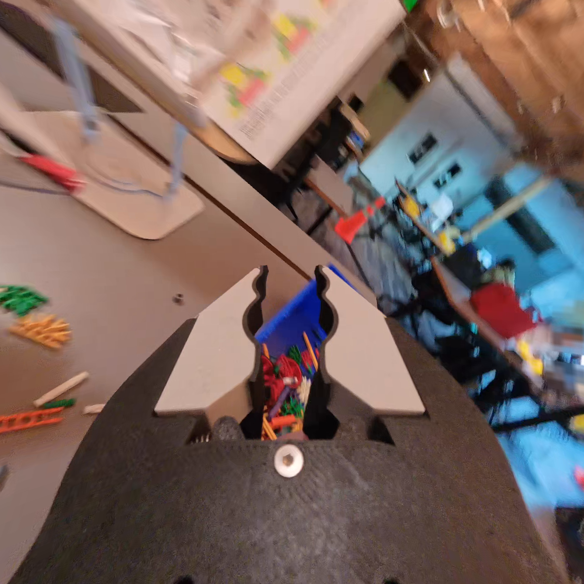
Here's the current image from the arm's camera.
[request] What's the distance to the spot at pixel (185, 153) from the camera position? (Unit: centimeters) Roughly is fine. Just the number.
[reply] 51
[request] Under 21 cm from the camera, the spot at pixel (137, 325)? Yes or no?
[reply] No
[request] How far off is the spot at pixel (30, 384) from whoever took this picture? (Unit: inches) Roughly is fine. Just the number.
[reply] 7
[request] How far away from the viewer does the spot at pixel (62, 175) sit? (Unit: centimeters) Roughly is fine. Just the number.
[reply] 13
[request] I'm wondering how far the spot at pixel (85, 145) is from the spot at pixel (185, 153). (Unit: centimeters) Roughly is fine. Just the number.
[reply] 19
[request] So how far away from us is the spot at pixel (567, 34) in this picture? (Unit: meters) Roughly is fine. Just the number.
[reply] 3.43
